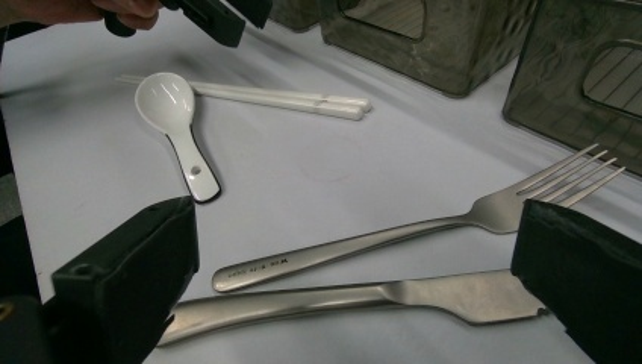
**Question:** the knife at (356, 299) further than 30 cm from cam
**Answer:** No

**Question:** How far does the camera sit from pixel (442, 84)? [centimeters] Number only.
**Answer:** 22.5

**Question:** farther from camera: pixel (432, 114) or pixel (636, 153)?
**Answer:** pixel (432, 114)

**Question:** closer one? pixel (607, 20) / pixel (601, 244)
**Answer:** pixel (601, 244)

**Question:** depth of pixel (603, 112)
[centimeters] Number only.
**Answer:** 16.1

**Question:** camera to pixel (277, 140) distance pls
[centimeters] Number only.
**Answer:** 22.5

